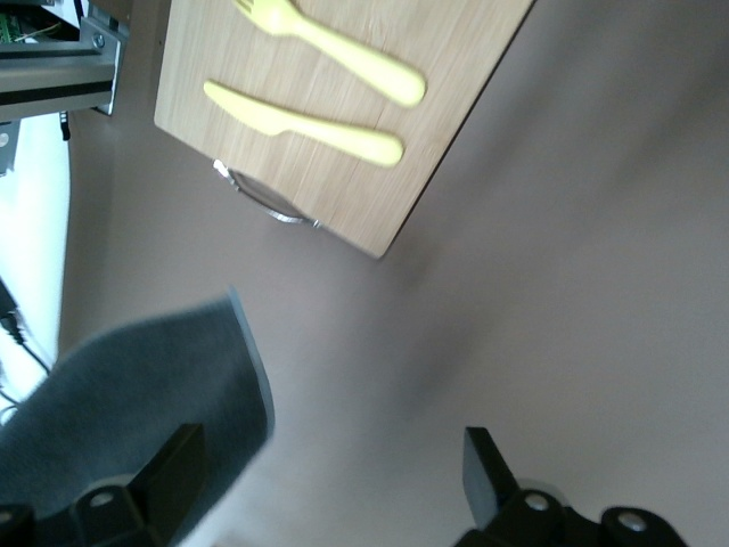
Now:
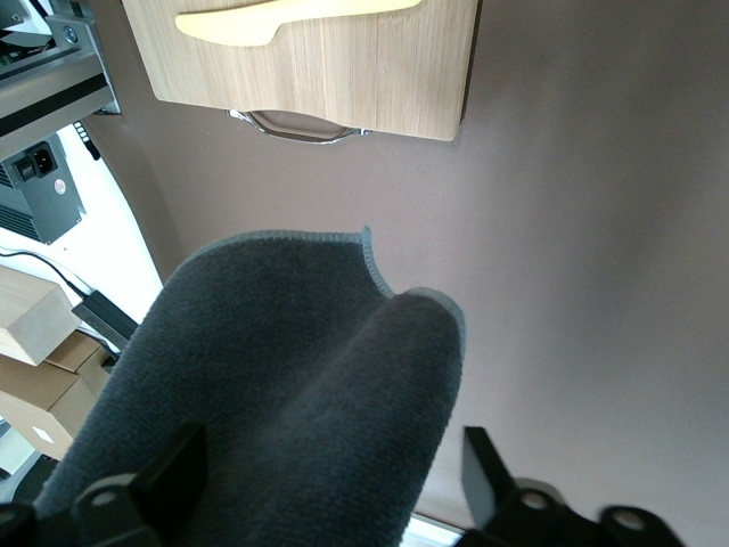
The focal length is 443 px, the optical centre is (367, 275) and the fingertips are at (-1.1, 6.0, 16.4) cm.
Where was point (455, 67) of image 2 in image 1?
[398, 214]
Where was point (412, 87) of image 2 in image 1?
[365, 211]
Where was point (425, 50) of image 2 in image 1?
[383, 193]
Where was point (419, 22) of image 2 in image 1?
[386, 175]
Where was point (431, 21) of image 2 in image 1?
[394, 178]
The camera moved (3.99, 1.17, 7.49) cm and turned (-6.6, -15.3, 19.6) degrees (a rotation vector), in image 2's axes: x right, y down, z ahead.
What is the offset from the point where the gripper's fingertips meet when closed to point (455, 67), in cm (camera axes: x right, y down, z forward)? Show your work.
Same point in image 1: (398, 214)
Lens distortion: small
With the camera's turn undone = (398, 214) rotated by (6.6, 15.3, -19.6) degrees = (488, 129)
Disparity in y = 129 - 67 = 62 px
Pixels from centre = 129 - 275 = -146 px
Depth = (focal length · move down - pixels from centre · move ahead) / disparity = (443 · 1.17 - (-146) · 7.49) / 62 = (518.31 - (-1093.54)) / 62 = 1611.85 / 62 = 26.0 cm
Right of the camera = (x - centre x) · depth / focal length = (455 - 367) · 26.0 / 443 = 5.2 cm
Down from the camera = (y - centre y) · depth / focal length = (67 - 275) · 26.0 / 443 = -12.2 cm
From the fingertips = (right, down, depth) - fingertips = (5.2, -12.2, 26.0) - (-1.1, 6.0, 16.4) = (6.3, -18.2, 9.6) cm
Between the fingers? no
